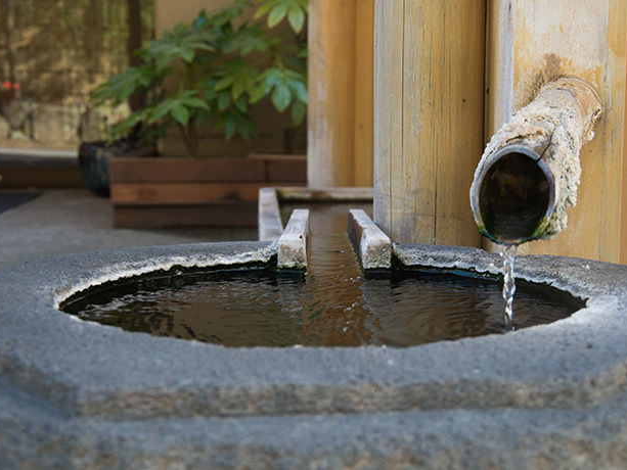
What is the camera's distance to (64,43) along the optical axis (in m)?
8.46

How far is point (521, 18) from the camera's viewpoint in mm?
2051

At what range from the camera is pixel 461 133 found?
94.2 inches

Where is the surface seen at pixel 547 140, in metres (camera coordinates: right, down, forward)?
(0.50, -0.20, 1.53)

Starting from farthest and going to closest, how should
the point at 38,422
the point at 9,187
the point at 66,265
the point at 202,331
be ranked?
the point at 9,187
the point at 66,265
the point at 202,331
the point at 38,422

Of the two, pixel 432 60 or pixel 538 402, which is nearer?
pixel 538 402

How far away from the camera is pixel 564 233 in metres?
2.17

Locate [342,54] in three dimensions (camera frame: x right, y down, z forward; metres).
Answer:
(0.17, -1.06, 4.27)

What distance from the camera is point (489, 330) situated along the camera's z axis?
1.44 metres

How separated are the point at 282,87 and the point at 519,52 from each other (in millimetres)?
3254

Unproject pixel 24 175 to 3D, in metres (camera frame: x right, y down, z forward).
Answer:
(-3.43, -0.71, 8.66)

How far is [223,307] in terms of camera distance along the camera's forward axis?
1618 millimetres

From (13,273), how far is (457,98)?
1476mm

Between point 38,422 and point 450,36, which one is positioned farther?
point 450,36

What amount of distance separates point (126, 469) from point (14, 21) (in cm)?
863

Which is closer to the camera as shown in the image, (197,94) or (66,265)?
(66,265)

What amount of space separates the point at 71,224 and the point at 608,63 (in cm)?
480

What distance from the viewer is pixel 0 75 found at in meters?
8.44

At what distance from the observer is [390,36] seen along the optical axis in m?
2.47

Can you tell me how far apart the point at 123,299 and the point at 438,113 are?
1244 mm

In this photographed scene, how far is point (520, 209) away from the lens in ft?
5.37

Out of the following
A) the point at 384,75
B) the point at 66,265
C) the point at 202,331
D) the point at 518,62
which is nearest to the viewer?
the point at 202,331

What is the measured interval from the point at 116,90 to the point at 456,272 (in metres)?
4.44
